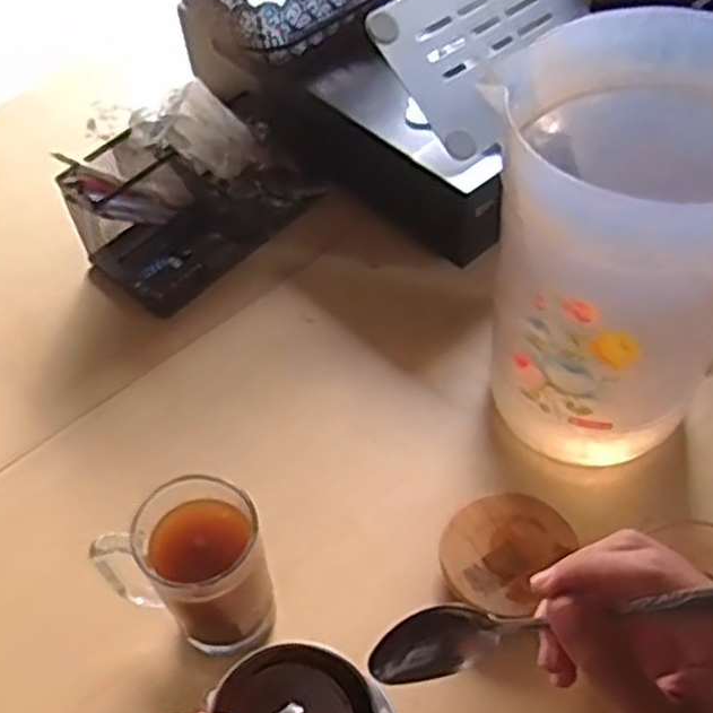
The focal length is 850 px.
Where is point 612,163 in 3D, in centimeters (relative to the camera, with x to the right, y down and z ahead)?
(15.9, -11.6, 55.8)

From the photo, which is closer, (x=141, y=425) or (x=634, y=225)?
(x=634, y=225)

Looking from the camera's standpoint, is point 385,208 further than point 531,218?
Yes

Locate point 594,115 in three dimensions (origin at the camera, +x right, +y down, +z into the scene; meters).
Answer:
(0.144, -0.143, 0.551)

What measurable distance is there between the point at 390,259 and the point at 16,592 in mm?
397

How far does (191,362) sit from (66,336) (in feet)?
0.386

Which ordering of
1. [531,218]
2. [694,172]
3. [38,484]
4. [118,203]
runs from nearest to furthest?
[531,218] → [694,172] → [38,484] → [118,203]

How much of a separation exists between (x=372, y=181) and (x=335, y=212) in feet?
0.153

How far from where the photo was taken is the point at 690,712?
30.2 centimetres

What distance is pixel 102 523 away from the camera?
600 mm

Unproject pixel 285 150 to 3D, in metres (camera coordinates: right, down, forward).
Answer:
(-0.067, -0.181, 0.806)

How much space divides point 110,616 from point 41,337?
0.267 metres

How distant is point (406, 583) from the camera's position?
0.558 meters

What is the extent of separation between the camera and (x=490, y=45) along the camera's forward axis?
0.721m

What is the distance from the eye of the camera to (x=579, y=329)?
1.630ft

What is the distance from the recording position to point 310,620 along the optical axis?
54.7cm

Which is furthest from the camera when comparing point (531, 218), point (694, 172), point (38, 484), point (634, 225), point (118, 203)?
point (118, 203)

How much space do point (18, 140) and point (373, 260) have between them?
1.305 ft

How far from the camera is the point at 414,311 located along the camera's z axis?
711 mm

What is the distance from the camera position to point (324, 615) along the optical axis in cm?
54.9

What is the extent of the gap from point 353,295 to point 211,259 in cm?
12.5

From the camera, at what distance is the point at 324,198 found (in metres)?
0.783
